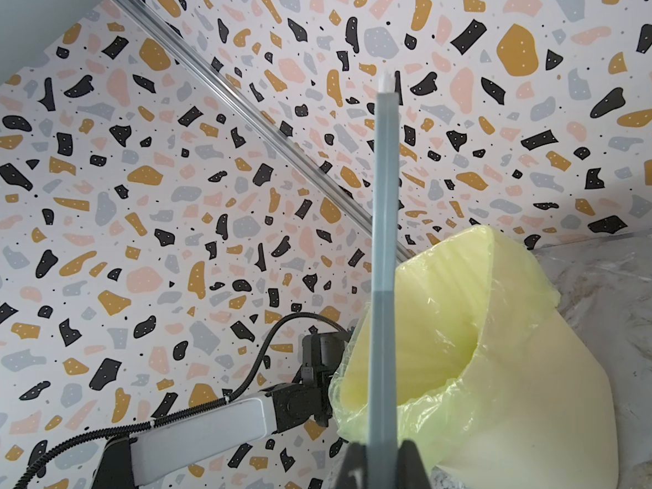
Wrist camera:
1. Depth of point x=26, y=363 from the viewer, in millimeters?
754
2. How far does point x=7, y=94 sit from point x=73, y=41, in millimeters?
155
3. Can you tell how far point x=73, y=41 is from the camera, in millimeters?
848
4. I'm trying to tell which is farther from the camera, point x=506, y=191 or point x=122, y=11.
point x=122, y=11
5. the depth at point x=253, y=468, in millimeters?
841
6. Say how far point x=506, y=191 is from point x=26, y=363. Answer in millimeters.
919
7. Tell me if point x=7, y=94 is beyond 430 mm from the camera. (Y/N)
Y.
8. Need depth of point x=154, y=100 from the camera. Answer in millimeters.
884
